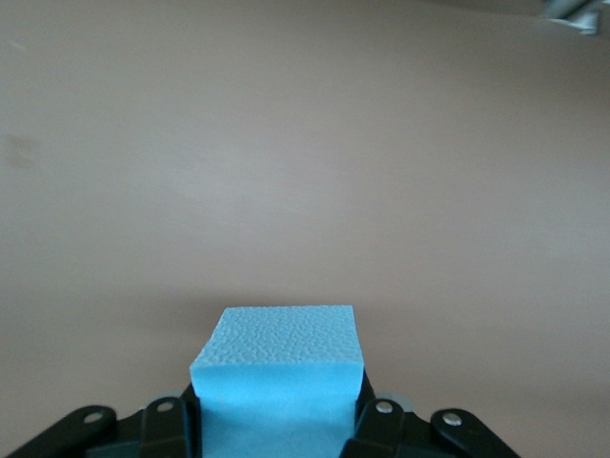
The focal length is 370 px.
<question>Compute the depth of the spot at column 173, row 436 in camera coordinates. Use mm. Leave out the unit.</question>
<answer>95</answer>
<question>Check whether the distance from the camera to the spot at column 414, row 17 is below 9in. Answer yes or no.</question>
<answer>No</answer>
